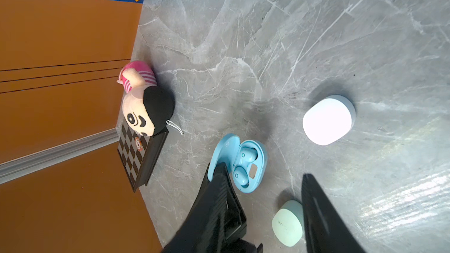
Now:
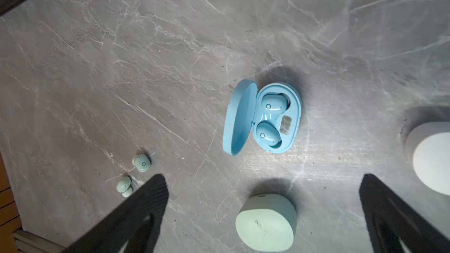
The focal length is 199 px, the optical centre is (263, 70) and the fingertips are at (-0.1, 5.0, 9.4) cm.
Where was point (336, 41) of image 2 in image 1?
[262, 96]
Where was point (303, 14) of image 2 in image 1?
[245, 93]
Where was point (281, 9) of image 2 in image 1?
[238, 96]
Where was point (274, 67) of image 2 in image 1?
[249, 124]
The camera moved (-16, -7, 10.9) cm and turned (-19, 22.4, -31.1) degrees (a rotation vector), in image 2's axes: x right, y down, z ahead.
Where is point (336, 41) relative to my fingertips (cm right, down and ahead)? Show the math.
Same point in image 1: (262, 96)
Lens distortion: small
With the camera's turn undone = (262, 96) rotated by (19, -22.4, 31.1) degrees = (186, 4)
Parallax in x = 186 - 336 = -150 px
Pixels from centre = 186 - 263 = -77 px
Depth = (focal length × move right - pixels from centre × move ahead) / parallax = (199 × (-16) - (-77) × 10.9) / (-150) = (-3184 - (-839.3)) / (-150) = -2344.7 / (-150) = 15.6 cm
Right of the camera = (x - centre x) × depth / focal length = (336 - 263) × 15.6 / 199 = 5.7 cm
Down from the camera = (y - centre y) × depth / focal length = (41 - 70) × 15.6 / 199 = -2.3 cm
Offset = (right, down, depth) - fingertips = (5.7, -2.3, 15.6) - (-0.1, 5.0, 9.4) = (5.8, -7.3, 6.2) cm
Between the fingers? no
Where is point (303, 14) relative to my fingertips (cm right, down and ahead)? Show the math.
Same point in image 1: (245, 93)
Lens distortion: small
With the camera's turn undone = (245, 93) rotated by (19, -22.4, 31.1) degrees = (169, -11)
Parallax in x = 169 - 303 = -134 px
Pixels from centre = 169 - 263 = -94 px
Depth = (focal length × move right - pixels from centre × move ahead) / parallax = (199 × (-16) - (-94) × 10.9) / (-134) = (-3184 - (-1024.6)) / (-134) = -2159.4 / (-134) = 16.1 cm
Right of the camera ≈ 3.2 cm
Down from the camera ≈ -4.2 cm
Offset = (right, down, depth) - fingertips = (3.2, -4.2, 16.1) - (-0.1, 5.0, 9.4) = (3.3, -9.2, 6.7) cm
Between the fingers? no
